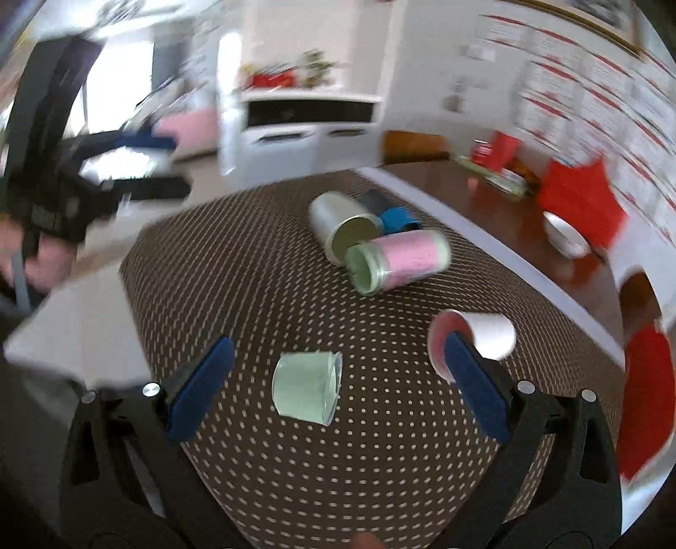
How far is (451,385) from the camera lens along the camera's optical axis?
9.56 inches

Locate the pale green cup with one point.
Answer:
(307, 389)

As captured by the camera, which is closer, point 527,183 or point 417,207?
point 417,207

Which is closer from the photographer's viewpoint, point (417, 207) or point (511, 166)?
point (417, 207)

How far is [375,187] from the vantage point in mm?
586

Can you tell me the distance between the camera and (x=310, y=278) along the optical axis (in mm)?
338

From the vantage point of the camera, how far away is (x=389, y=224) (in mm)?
369

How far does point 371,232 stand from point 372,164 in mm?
1528

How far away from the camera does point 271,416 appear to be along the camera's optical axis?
20.0cm

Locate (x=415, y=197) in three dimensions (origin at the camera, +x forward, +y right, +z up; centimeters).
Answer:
(58.3, 18.2, 16.0)

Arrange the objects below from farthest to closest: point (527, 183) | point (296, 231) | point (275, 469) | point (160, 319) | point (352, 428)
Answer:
point (527, 183), point (296, 231), point (160, 319), point (352, 428), point (275, 469)

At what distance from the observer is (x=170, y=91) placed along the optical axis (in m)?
2.107

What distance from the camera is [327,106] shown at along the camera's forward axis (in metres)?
1.220

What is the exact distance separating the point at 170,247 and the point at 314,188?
12.34 inches

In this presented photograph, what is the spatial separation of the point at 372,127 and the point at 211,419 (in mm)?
1698

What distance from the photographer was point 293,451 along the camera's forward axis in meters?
0.179

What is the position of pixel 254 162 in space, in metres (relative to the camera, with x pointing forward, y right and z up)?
(1.173, -0.415, 0.506)

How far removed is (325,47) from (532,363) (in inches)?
73.57
